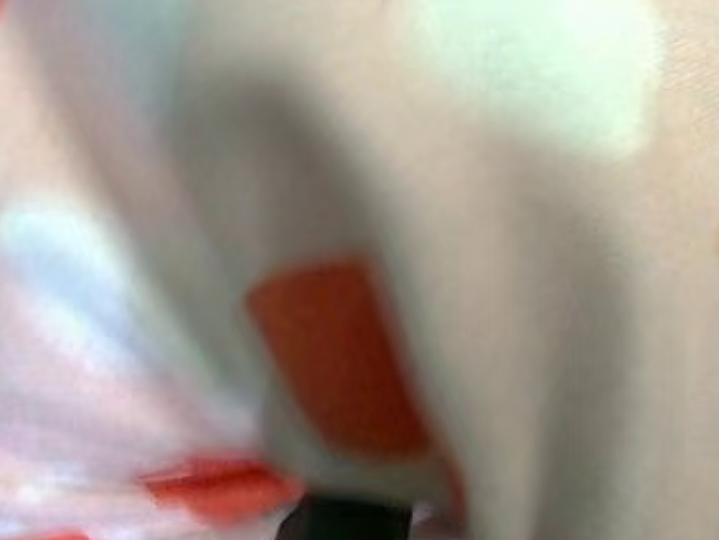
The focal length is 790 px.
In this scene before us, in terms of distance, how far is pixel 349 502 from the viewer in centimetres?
7.3

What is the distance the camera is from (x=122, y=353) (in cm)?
7.5

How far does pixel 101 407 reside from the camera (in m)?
0.081

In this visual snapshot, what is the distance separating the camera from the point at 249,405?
2.88 inches

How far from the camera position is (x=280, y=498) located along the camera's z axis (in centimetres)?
9.4

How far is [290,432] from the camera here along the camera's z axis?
0.234ft
